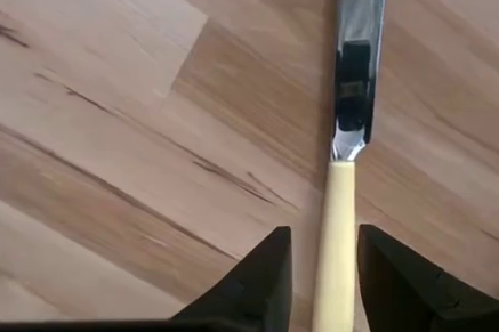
> Lateral shift needed to align the end effector with the cream handle at [332, 254]? Reply in plain English.
I'd say 0.4 inches to the right.
> How far is the cream handle at [332, 254] from the tool's pointing line, up or down, in the wrist camera image? Reply in plain English.
Looks like 1.4 inches down.
> Determine the axial distance between the fingertips and the cream handle at [332, 254]. Reply in plain English.
1.8 inches in the pointing direction.
